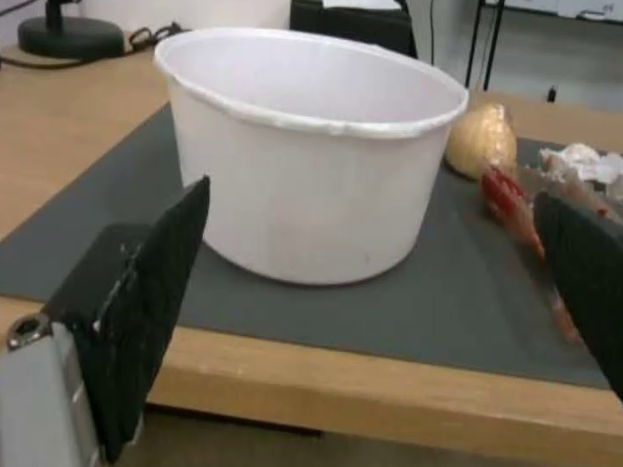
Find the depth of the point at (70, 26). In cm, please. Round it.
66 centimeters
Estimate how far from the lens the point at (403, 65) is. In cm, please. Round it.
37 centimeters
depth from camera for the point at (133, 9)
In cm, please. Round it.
80 centimeters
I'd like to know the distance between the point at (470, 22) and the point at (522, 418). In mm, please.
2924 millimeters
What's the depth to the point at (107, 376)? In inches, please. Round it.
3 inches
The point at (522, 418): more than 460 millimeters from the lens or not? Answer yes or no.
no
